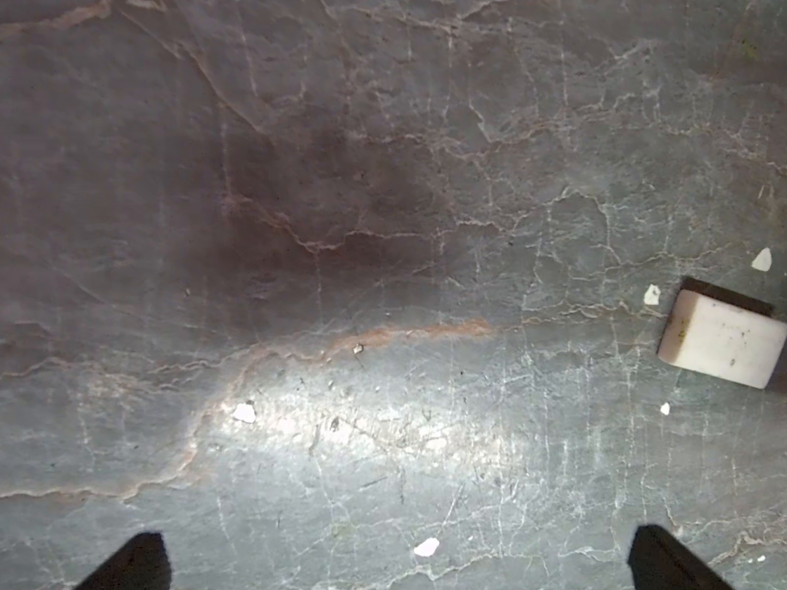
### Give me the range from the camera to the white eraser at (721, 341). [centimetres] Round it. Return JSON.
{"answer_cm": 17}

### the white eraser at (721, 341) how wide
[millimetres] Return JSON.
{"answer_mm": 24}

